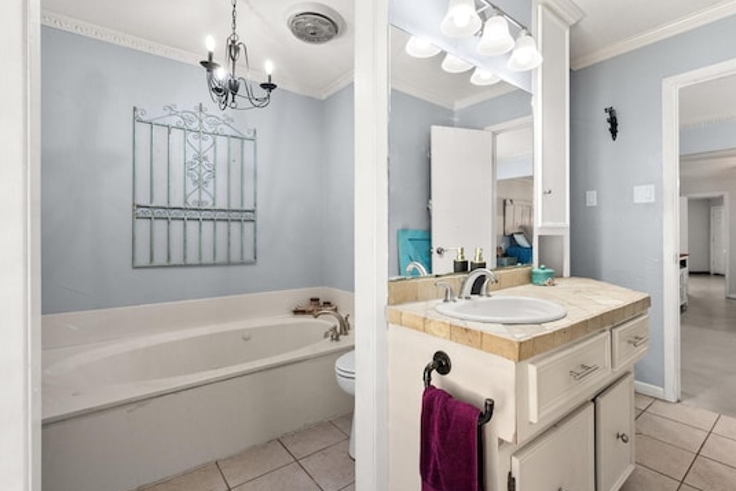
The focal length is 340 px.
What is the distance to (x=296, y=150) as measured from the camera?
9.90ft

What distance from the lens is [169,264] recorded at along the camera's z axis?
2.56m

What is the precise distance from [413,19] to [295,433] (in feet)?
7.12

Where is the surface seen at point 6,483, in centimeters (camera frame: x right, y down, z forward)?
(-66, 44, 70)

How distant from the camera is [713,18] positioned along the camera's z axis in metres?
1.92

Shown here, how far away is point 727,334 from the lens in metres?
3.51

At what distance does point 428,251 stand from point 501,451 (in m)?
0.80

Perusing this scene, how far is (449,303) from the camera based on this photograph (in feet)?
4.16

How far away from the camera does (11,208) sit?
27.1 inches

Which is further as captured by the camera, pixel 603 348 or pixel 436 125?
pixel 436 125

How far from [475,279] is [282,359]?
1.21m

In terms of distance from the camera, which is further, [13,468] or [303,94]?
[303,94]

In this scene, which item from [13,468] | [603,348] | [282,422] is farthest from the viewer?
[282,422]

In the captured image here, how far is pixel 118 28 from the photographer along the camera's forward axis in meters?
2.29

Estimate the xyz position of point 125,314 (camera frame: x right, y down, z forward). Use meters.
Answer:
(-1.57, 0.45, 2.39)

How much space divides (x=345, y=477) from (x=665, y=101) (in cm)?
295

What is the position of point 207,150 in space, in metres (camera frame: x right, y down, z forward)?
(-1.18, -0.71, 2.65)

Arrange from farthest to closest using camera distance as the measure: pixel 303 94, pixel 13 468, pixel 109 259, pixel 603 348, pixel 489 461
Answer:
pixel 303 94 > pixel 109 259 > pixel 603 348 > pixel 489 461 > pixel 13 468

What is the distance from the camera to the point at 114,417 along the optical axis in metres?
1.60

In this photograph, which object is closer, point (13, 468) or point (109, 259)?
point (13, 468)

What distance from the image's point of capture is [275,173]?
2.93 m

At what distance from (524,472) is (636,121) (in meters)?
2.46

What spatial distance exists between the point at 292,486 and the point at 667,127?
3.02m
